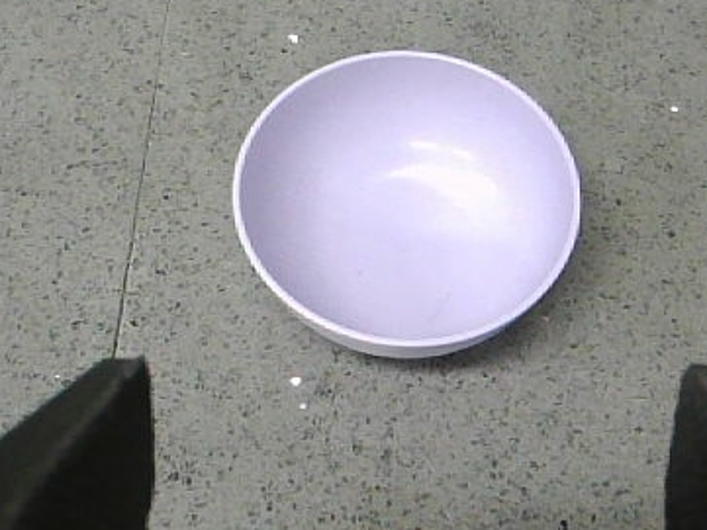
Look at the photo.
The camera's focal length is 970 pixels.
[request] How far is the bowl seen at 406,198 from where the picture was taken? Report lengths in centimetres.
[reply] Approximately 41.7 centimetres
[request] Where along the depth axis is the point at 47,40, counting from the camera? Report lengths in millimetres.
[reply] Approximately 478 millimetres
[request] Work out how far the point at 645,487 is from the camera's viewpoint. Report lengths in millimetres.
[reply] Approximately 373 millimetres
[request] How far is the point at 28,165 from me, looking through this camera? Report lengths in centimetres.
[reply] Approximately 44.4 centimetres
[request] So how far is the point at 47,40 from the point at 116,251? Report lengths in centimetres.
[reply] Approximately 12.7 centimetres
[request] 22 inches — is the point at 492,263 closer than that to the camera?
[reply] Yes
